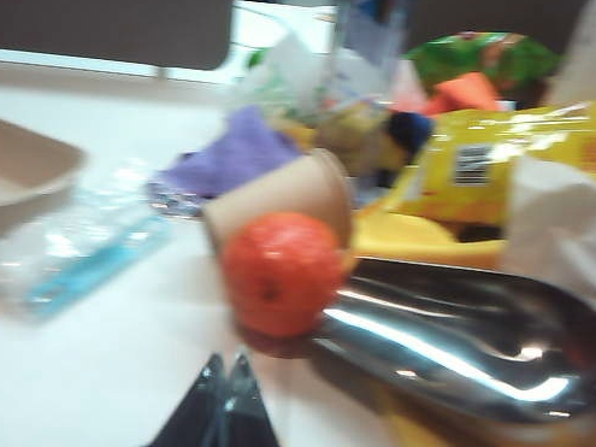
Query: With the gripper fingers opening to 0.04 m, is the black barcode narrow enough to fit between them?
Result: yes
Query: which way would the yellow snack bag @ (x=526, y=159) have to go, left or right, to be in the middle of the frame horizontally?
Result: left
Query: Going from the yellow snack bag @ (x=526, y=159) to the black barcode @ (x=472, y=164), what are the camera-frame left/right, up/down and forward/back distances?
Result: left: 0.03 m / down: 0.00 m / forward: 0.03 m
